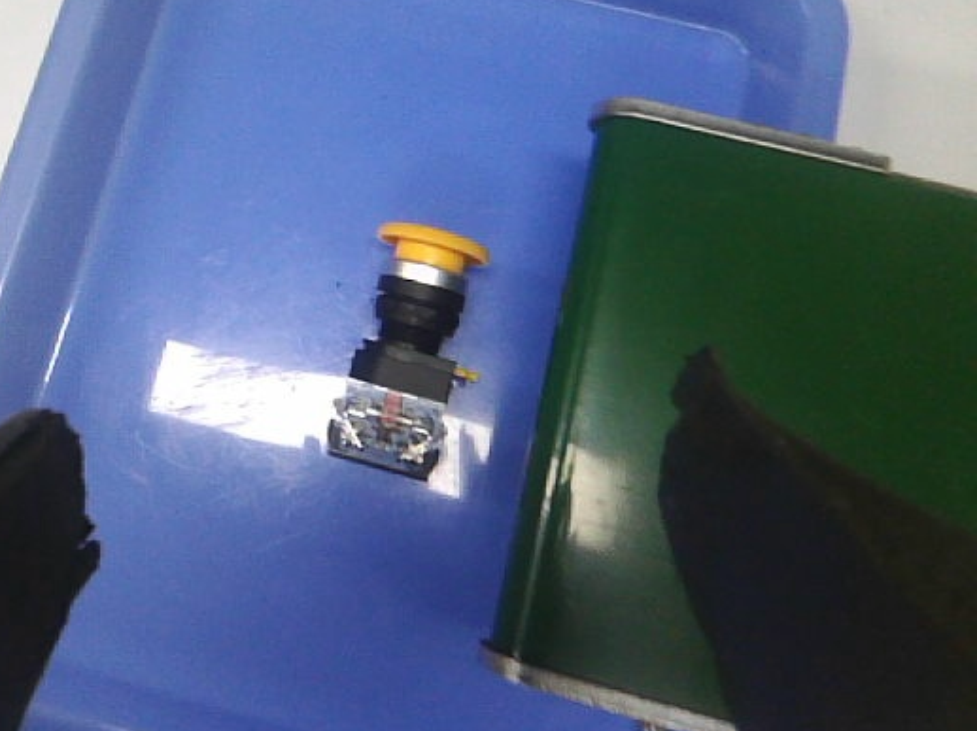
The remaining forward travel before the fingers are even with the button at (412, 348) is 6.5 in.
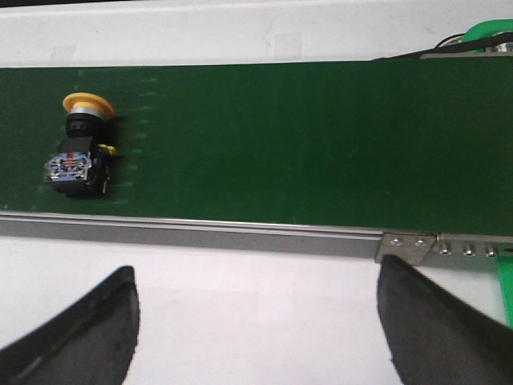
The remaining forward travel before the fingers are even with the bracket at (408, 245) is 5.4 in.
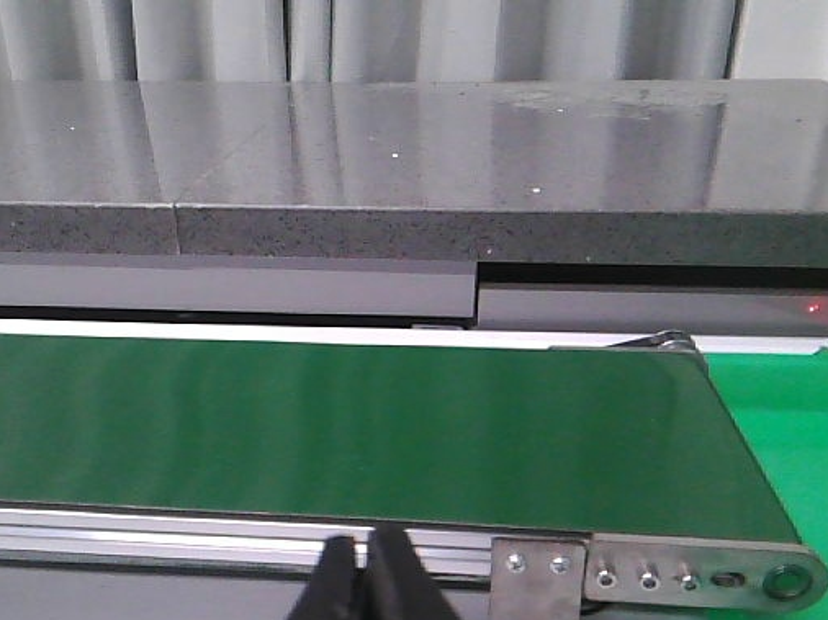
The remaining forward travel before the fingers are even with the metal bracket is 5.7 in.
